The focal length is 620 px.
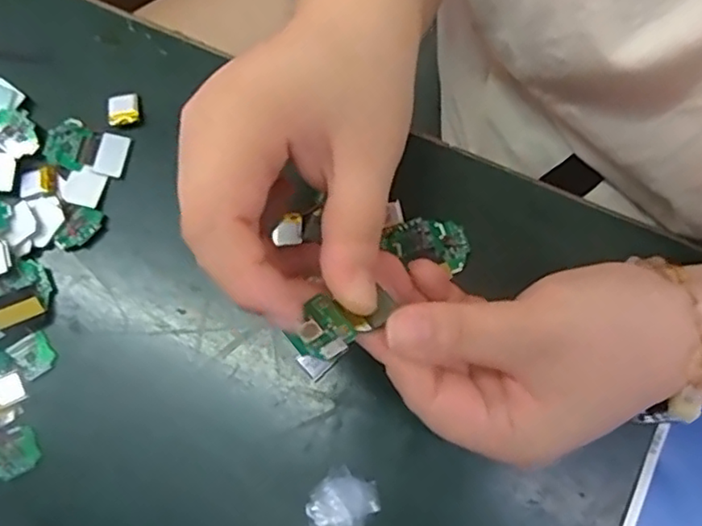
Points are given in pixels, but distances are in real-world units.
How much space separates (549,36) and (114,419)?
25.3cm

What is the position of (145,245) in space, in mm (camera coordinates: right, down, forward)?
(-100, -7, 318)

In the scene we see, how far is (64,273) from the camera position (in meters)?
0.314

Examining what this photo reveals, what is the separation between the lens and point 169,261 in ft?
1.032

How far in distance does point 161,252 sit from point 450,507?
0.184 m

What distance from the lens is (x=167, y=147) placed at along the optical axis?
329 millimetres

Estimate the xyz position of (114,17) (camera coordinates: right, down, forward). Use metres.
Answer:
(-0.121, -0.126, 0.350)

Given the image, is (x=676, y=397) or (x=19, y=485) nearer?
(x=676, y=397)

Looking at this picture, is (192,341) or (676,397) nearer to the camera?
(676,397)

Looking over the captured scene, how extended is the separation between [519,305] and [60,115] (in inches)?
9.89

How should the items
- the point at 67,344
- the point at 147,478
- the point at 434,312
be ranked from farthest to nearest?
the point at 67,344 > the point at 147,478 > the point at 434,312

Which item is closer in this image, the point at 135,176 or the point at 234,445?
the point at 234,445

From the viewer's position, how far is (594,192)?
351 millimetres

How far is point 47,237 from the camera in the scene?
316mm

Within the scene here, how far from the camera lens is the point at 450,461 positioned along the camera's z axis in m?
0.278

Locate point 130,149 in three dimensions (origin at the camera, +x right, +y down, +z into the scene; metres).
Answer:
(-0.109, -0.055, 0.328)

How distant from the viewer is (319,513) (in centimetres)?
27.1

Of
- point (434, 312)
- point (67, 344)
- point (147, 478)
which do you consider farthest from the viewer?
point (67, 344)

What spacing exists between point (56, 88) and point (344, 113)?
0.641ft

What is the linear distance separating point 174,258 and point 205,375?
2.38 inches

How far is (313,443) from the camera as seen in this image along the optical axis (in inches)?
11.16

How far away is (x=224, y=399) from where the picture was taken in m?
0.291

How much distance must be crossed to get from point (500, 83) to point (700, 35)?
0.532 ft
